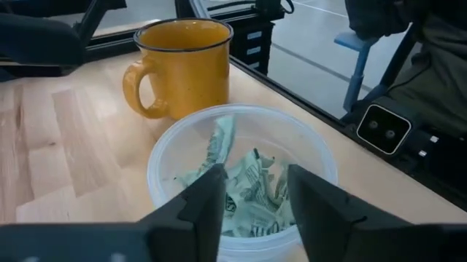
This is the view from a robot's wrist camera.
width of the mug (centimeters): 10.7
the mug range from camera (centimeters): 23.2
